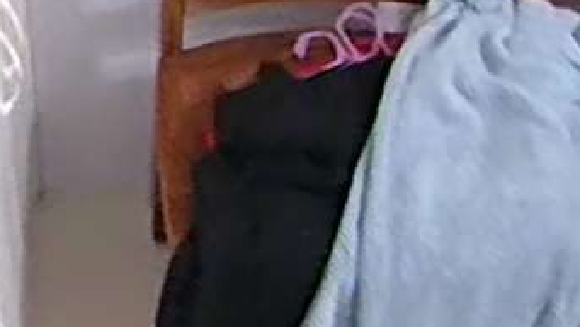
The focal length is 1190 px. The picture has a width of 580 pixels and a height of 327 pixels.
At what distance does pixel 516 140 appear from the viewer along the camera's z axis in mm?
1316

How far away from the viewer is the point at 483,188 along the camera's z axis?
1278mm

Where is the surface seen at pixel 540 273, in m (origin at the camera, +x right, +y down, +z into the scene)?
(0.257, 0.114, 1.267)

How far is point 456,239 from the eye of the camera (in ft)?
4.124

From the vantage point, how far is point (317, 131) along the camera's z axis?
1377 mm

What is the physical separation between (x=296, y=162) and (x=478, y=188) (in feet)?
0.689

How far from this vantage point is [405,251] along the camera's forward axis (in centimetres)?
126.7

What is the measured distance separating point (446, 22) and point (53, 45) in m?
0.547

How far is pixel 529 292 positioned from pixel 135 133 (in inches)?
26.54

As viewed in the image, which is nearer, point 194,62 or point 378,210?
point 378,210

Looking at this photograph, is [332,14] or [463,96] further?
[332,14]

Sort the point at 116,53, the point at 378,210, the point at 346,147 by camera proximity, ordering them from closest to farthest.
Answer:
the point at 378,210 < the point at 346,147 < the point at 116,53

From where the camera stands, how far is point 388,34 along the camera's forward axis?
1.513 m

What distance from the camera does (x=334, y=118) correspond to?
140.3 centimetres

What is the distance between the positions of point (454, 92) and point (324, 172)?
170 mm

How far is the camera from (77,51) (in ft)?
5.386

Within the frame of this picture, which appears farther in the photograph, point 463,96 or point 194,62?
point 194,62

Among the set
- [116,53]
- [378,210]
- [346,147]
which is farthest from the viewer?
[116,53]

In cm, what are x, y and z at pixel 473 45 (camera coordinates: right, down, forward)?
(20.5, -13.3, 137.8)

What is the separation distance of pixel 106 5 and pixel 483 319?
0.688m

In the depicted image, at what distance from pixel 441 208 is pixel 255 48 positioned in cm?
37.8

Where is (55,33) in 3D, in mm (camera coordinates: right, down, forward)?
(-321, -179, 1616)

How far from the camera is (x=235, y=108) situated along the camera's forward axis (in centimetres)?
134.3
